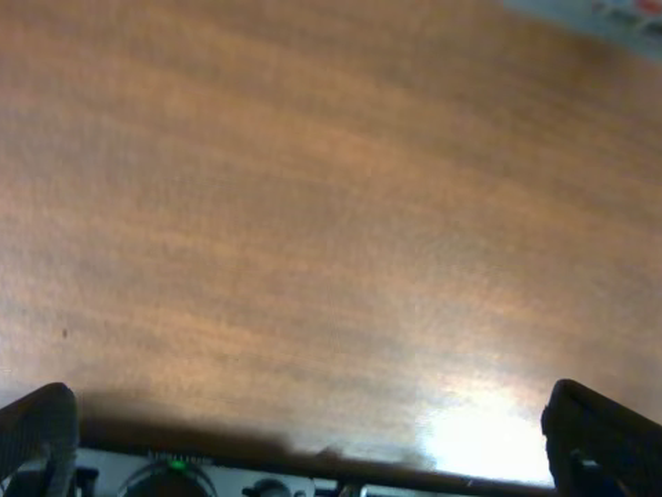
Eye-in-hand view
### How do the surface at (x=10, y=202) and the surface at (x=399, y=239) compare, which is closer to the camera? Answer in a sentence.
That would be the surface at (x=10, y=202).

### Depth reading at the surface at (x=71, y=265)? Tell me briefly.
Maybe 31.1 centimetres.

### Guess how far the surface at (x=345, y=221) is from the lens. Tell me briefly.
Looks like 36.0 centimetres.

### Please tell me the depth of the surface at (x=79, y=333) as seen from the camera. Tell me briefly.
Somewhere near 31.2 centimetres.

